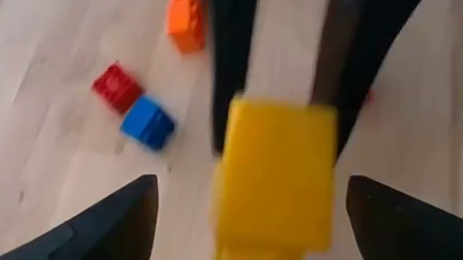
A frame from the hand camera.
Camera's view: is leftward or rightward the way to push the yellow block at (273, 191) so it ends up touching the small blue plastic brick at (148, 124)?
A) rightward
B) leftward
B
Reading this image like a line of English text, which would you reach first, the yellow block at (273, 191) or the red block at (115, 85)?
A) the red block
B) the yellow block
A
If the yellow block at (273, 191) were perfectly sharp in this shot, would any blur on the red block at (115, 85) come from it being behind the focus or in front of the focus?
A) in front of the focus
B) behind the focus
B
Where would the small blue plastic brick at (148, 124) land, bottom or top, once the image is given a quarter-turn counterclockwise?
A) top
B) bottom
B
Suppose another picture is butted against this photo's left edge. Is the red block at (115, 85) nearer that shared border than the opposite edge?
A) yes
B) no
A
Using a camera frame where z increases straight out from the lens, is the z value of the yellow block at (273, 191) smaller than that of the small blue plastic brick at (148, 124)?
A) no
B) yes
B
